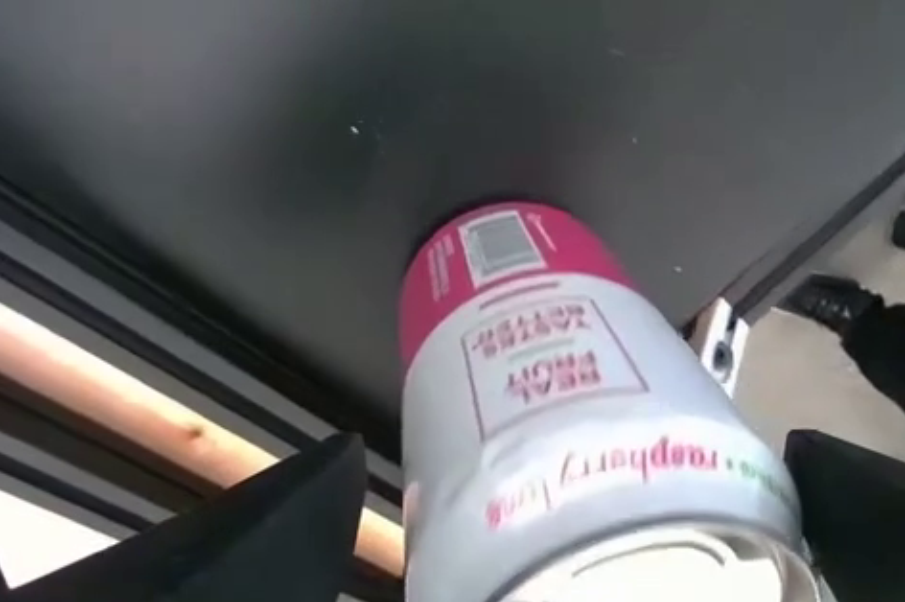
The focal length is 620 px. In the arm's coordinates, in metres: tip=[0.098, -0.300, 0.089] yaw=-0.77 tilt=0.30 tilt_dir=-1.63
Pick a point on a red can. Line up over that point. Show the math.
Red can: pixel (558, 451)
Going straight down, the gripper lands at: (572, 460)
Gap right in the image ≈ -0.007 m
Gap up in the image ≈ 0.017 m
Image right, in the arm's axes = (cos(yaw), sin(yaw)) = (cos(-0.77), sin(-0.77)) = (0.718, -0.696)
Image up, in the arm's axes = (-sin(yaw), cos(yaw)) = (0.696, 0.718)
Move = gap right · image right + gap up · image up = -0.007 · (0.718, -0.696) + 0.017 · (0.696, 0.718) = (0.007, 0.017) m
New position = tip + move = (0.098, -0.300) + (0.007, 0.017) = (0.105, -0.283) m
Length of the move = √(0.007² + 0.017²) = 0.018 m
Lined up to begin with (within 0.02 m)? 0.018 < 0.02, so yes
